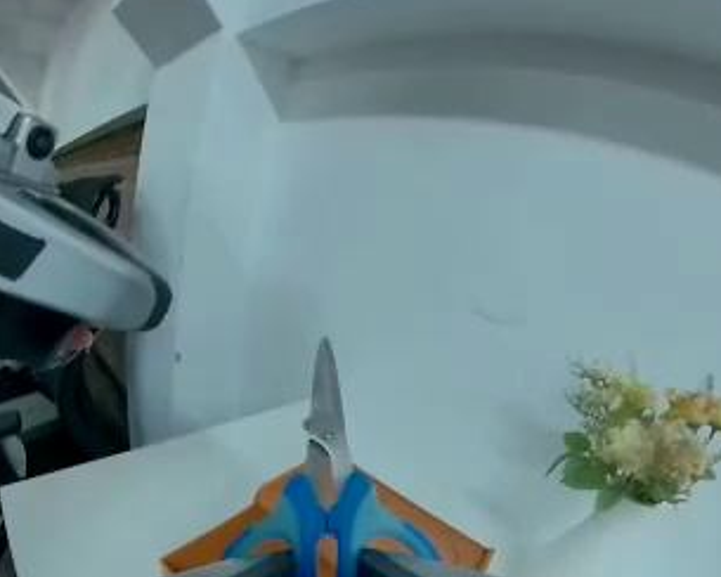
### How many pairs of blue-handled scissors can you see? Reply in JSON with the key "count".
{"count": 1}

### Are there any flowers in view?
Yes, there is a bunch of flowers on the right side.

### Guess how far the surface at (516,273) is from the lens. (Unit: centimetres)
Close to 51.8 cm.

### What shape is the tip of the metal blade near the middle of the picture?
The blade narrows to a tapered point.

